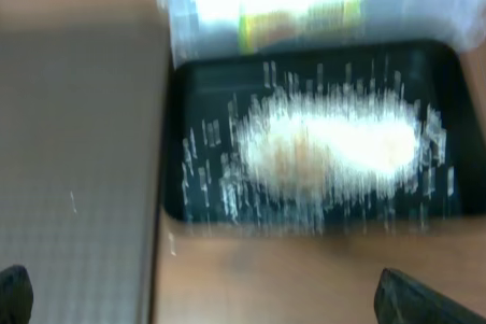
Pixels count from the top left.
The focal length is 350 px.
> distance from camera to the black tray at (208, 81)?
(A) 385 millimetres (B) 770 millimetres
(A)
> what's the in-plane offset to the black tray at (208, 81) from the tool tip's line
8 millimetres right; 1 millimetre up
